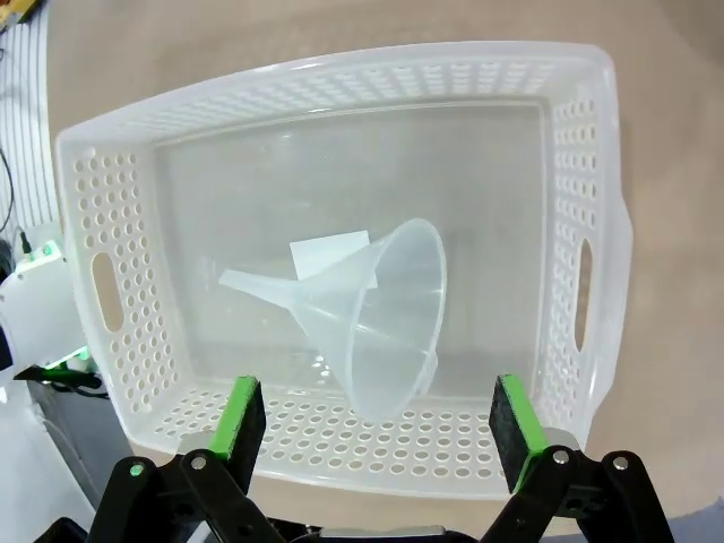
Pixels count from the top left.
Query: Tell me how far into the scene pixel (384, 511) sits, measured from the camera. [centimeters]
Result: about 31.3 centimeters
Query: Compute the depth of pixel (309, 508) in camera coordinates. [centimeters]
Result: about 33.2 centimeters
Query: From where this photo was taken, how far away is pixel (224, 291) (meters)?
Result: about 0.278 meters
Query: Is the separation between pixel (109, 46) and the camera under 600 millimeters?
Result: yes
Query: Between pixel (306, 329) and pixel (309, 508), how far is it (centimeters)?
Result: about 18.9 centimeters
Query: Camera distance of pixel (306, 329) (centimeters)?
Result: about 26.4 centimeters
